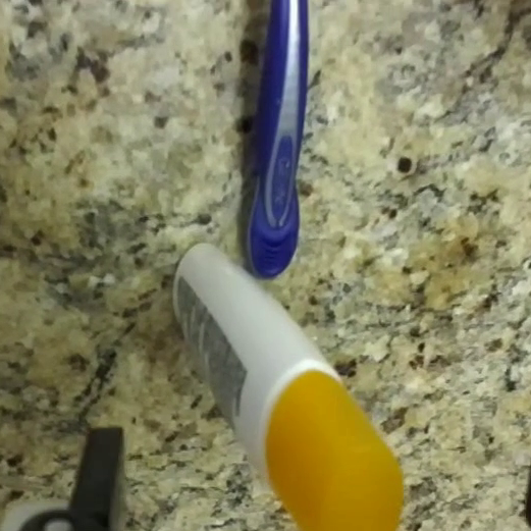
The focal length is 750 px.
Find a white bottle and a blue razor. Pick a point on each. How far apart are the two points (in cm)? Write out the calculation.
White bottle: at (320, 456), depth ≈ 15.0 cm
Blue razor: at (279, 114), depth ≈ 19.9 cm
Difference across the image ≈ 8.5 cm
Depth difference = 19.9 - 15.0 = 4.9 cm
Total distance = √(difference across the image² + depth difference²) = √(8.5² + 4.9²) = 9.8 cm
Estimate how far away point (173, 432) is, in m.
0.27
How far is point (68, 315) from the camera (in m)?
0.24
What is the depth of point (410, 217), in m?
0.25
